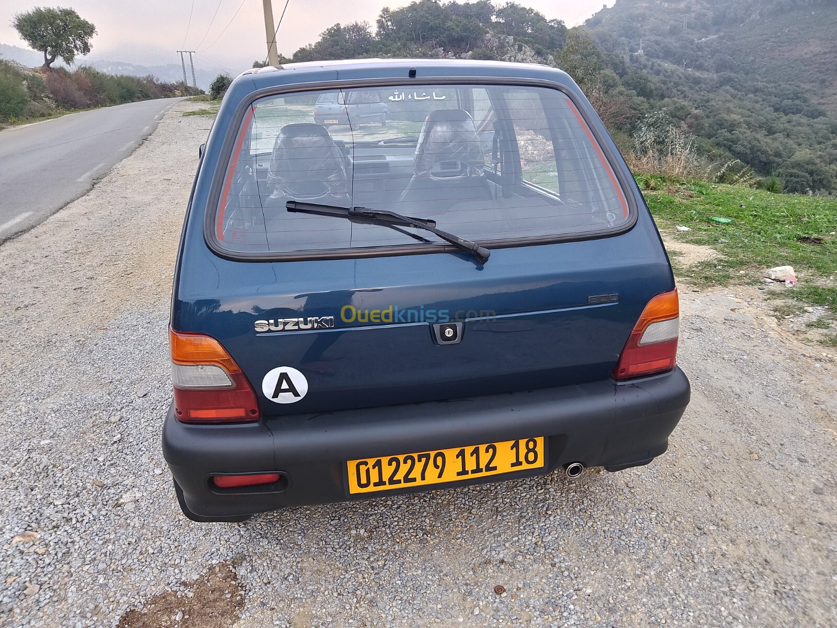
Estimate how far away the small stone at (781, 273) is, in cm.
499.6
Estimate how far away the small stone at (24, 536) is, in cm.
225.6
